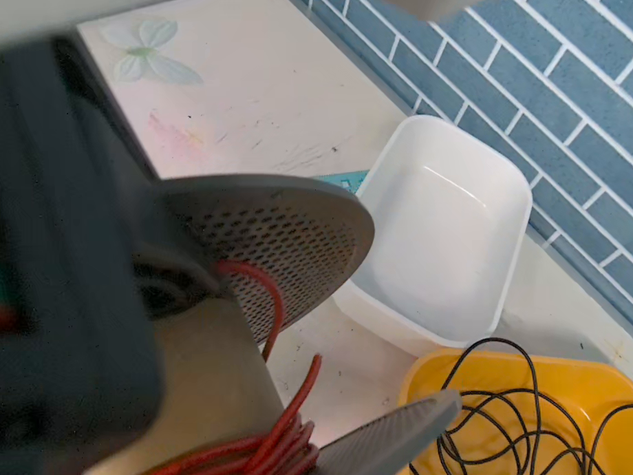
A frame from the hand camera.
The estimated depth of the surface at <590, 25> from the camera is 17.0 inches.
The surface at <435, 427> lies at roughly 4.3 inches from the camera.
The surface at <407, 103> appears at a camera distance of 25.7 inches.
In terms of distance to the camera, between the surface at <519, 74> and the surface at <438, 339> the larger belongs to the surface at <519, 74>.
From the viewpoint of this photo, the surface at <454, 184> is 21.5 inches away.
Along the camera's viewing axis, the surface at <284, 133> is 21.5 inches out.
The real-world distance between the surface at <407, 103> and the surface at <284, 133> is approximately 8.1 inches.
